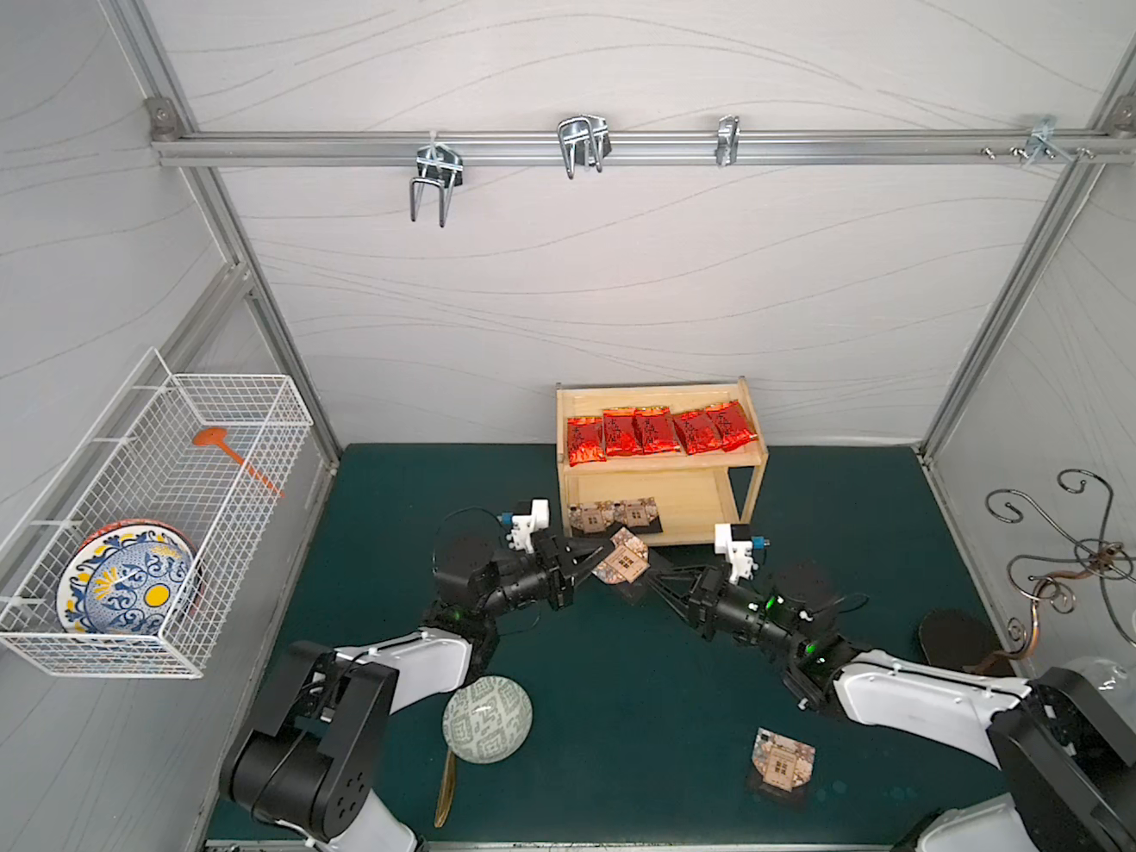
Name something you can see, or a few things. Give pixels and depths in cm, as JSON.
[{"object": "aluminium top rail", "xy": [167, 146], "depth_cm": 78.1}, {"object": "metal loop hook", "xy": [589, 133], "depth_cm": 77.6}, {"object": "orange spatula", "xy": [208, 436], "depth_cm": 80.0}, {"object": "green patterned bowl", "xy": [487, 718], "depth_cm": 88.7}, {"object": "metal clamp hook", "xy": [1042, 139], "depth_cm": 78.0}, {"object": "small metal hook", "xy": [726, 151], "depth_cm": 79.3}]
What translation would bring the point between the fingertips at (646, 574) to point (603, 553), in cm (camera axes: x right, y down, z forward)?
-5.3, -2.5, 1.6
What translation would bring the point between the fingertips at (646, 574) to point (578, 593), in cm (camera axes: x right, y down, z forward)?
-8.5, 2.4, 0.1
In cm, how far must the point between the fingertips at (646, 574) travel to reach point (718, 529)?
10.9
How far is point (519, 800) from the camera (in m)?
0.825
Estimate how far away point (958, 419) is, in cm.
118.9
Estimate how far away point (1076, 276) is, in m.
0.900
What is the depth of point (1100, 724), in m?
0.467
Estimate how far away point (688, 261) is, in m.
0.981
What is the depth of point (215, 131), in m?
0.823
